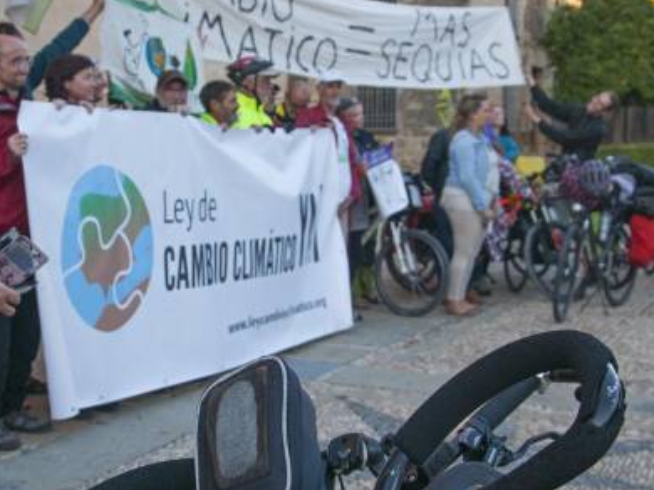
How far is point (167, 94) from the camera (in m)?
7.33
